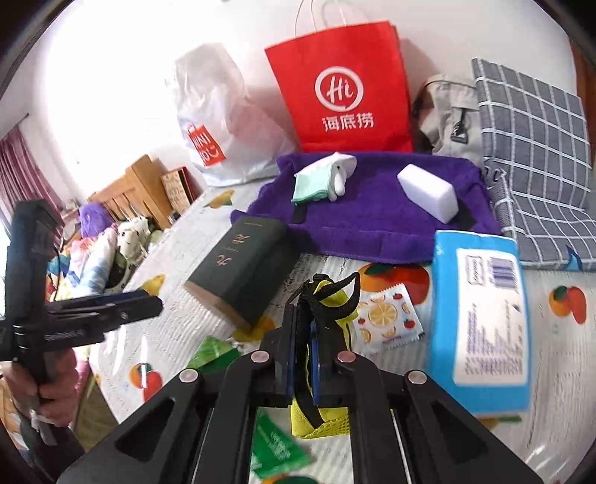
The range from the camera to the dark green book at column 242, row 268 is 22.2 cm.
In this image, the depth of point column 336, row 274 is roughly 26.3 cm.
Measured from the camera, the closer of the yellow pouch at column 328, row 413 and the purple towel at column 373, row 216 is the yellow pouch.
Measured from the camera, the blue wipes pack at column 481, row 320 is 12.2 cm away.
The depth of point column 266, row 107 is 49.0 cm.
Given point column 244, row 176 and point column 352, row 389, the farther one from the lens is point column 244, row 176.
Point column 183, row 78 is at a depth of 28.8 cm.
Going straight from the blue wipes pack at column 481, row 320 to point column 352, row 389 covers 12.6 cm.
